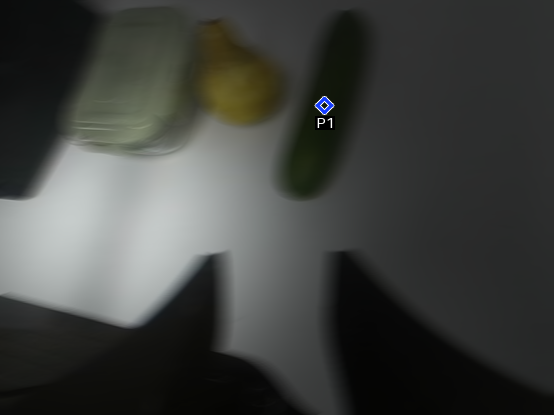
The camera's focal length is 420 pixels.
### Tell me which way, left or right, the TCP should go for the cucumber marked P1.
right

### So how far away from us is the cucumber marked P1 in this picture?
33.8 cm

